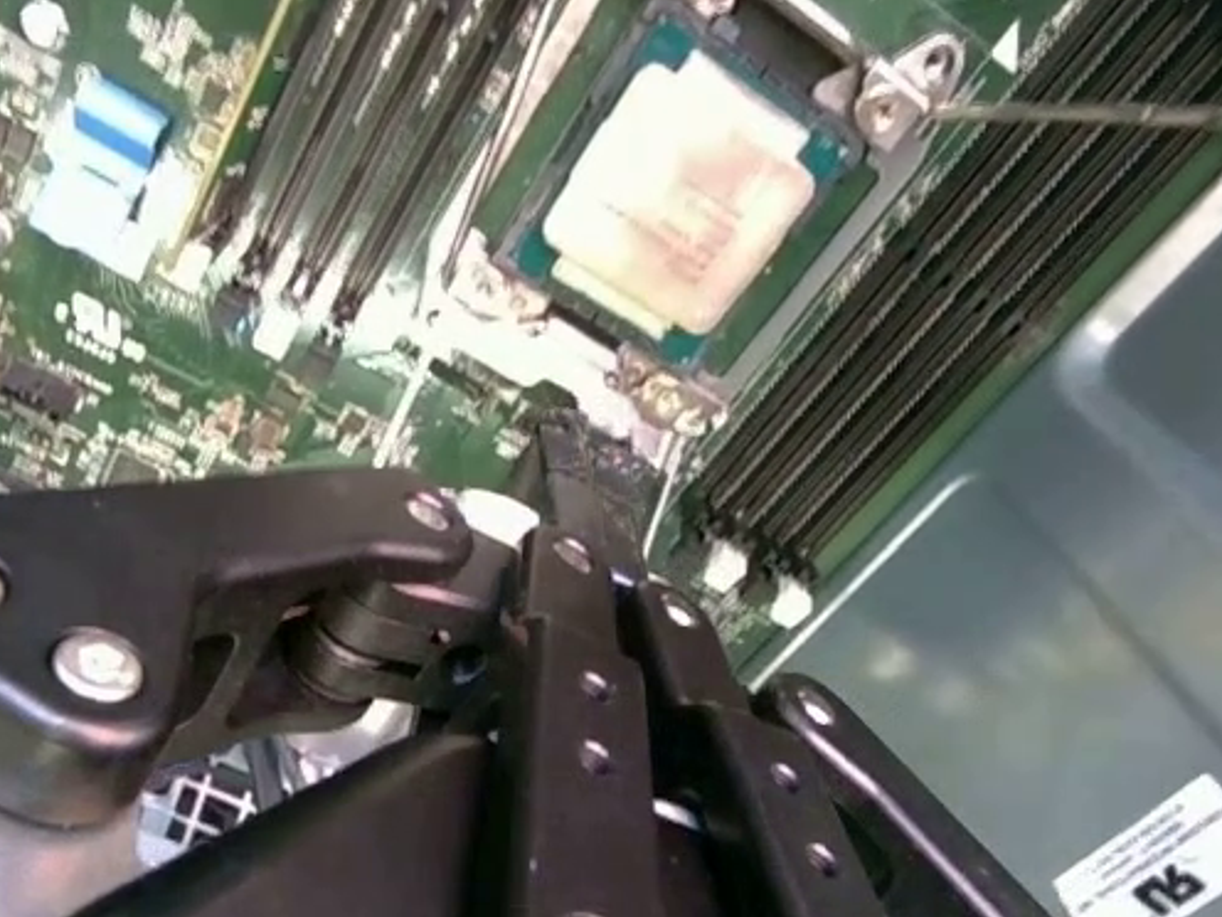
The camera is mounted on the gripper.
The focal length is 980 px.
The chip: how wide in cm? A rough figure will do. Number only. 4
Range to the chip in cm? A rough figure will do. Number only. 19
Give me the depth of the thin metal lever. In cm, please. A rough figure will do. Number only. 14
